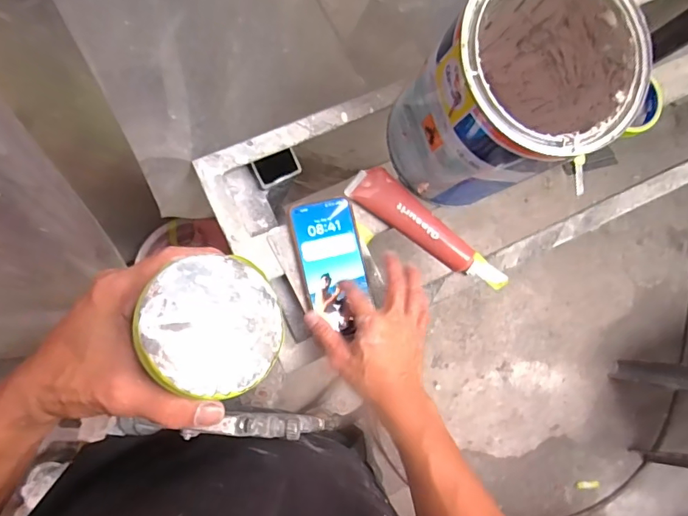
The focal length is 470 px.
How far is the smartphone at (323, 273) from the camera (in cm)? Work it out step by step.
Edge pixels: (318, 201), (349, 336)
Physical size across the line of sight ≈ 15.9 cm
Size in the image = √((349 - 318)² + (336 - 201)²) = 139 px
Depth = focal length × physical size / size in the image = 470 × 15.9 / 139 = 53.8 cm
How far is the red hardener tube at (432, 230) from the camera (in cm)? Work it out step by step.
Edge pixels: (356, 176), (506, 285)
Physical size across the line of sight ≈ 21.7 cm
Size in the image = √((506 - 356)² + (285 - 176)²) = 185 px
Depth = focal length × physical size / size in the image = 470 × 21.7 / 185 = 55.1 cm
